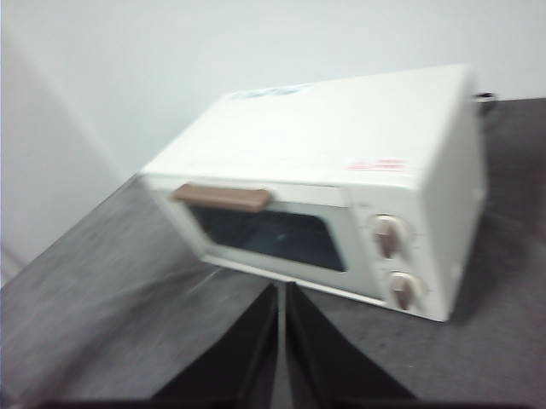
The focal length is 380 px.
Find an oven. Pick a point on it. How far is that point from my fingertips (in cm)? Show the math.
Where the fingertips would meet: pixel (282, 295), depth: about 12.3 cm
Oven: pixel (341, 169), depth: about 33.6 cm
Ahead = object depth - fingertip depth = 33.6 - 12.3 = 21.3 cm
Right of the fingertips: about 5.3 cm
Down from the fingertips: about -5.9 cm
Distance = sqrt(ahead^2 + right^2 + down^2) = sqrt(21.3^2 + 5.3^2 + (-5.9)^2) = 22.7 cm
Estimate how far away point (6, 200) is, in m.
1.333
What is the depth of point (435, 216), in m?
0.317
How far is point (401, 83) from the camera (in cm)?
41.5
